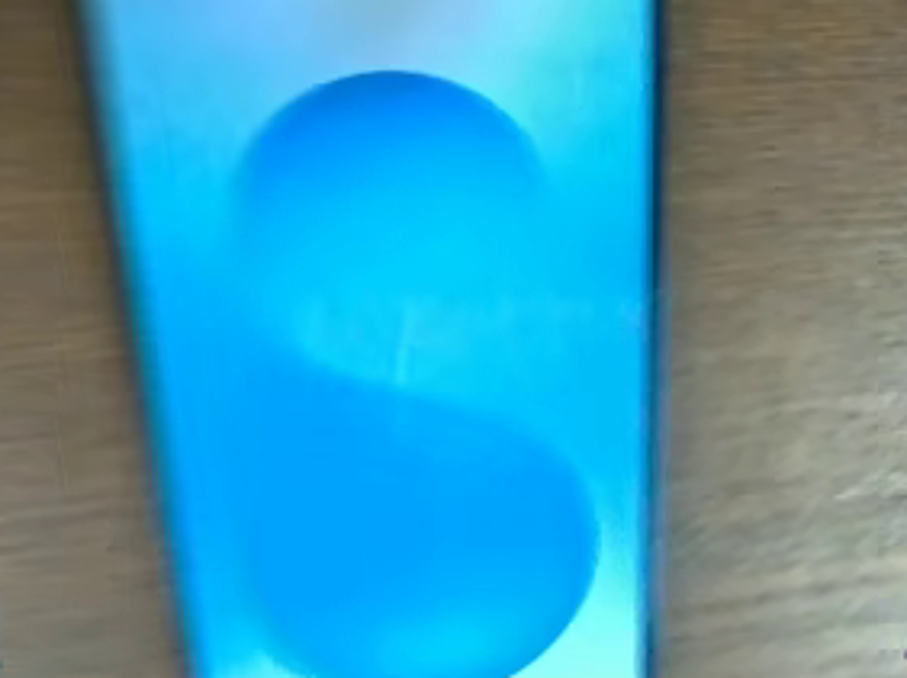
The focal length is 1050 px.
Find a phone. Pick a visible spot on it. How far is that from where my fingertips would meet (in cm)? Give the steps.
Where the fingertips would meet: pixel (456, 622), depth ≈ 9.5 cm
Phone: pixel (377, 20), depth ≈ 14.1 cm
Ahead = object depth − fingertip depth = 14.1 − 9.5 = 4.6 cm
Right of the fingertips ≈ -1.1 cm
Down from the fingertips ≈ -6.5 cm
Straight-line distance = √(ahead² + right² + down²) = √(4.6² + (-1.1)² + (-6.5)²) = 8.0 cm
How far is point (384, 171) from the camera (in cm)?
14.7
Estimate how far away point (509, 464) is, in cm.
16.4
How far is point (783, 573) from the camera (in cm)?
18.4
